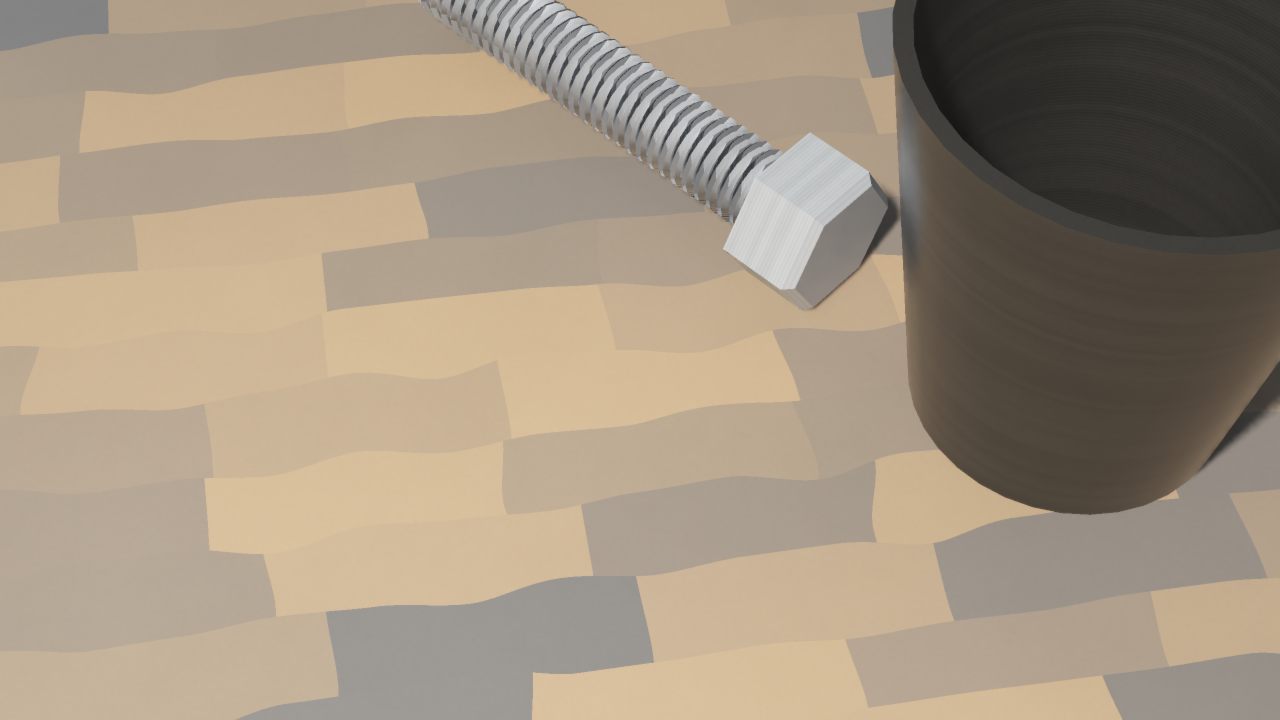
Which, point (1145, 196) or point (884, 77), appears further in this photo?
point (884, 77)

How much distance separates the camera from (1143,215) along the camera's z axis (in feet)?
1.204

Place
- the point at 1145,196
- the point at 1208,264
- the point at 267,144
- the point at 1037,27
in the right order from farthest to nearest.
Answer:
1. the point at 267,144
2. the point at 1145,196
3. the point at 1037,27
4. the point at 1208,264

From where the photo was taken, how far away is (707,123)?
0.378m

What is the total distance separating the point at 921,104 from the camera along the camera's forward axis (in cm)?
29.5

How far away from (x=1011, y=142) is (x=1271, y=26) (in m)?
0.047

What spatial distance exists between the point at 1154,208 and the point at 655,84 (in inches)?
3.52

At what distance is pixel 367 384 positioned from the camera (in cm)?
36.5

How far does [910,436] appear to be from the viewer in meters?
0.360

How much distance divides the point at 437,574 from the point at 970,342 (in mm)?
92

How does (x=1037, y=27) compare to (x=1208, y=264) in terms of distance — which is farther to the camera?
(x=1037, y=27)

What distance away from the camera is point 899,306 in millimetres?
377

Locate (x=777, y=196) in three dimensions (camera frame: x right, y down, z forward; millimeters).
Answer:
(23, -27, 359)

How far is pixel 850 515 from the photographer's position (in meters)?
0.350

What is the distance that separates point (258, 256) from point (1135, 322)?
0.530ft

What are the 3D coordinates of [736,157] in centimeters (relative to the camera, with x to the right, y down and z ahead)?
(1.7, -3.5, 37.2)

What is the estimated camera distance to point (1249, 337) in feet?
0.996

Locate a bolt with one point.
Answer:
[714, 160]
